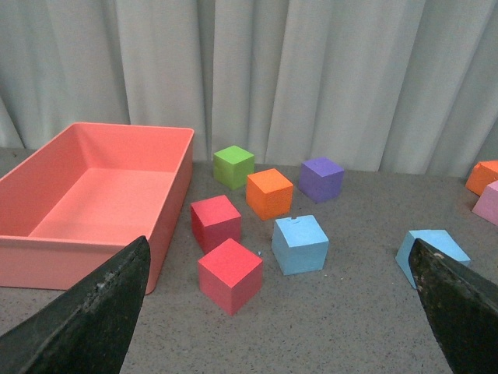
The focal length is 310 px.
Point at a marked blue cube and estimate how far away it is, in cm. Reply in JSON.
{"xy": [299, 241], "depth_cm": 42.3}
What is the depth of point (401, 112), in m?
0.67
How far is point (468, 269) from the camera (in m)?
0.08
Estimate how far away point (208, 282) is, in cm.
39.0
